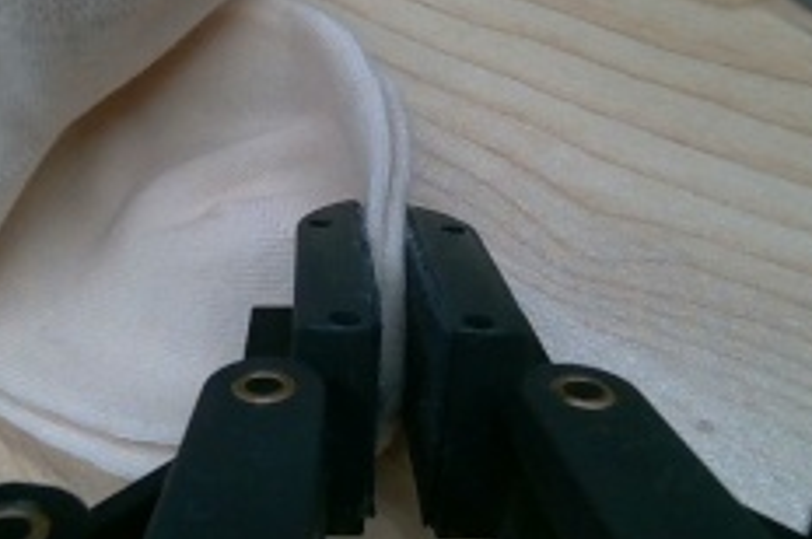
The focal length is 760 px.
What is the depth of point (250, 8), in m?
0.12
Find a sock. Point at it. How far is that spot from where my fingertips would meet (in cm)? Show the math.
Where the fingertips would meet: pixel (377, 289), depth ≈ 11.2 cm
Sock: pixel (89, 323), depth ≈ 10.4 cm
Ahead = object depth - fingertip depth = 10.4 - 11.2 = -0.8 cm
Right of the fingertips ≈ -4.0 cm
Down from the fingertips ≈ 0.4 cm
Distance = √(ahead² + right² + down²) = √((-0.8)² + (-4.0)² + 0.4²) = 4.1 cm
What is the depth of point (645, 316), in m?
0.11
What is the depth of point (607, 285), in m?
0.11
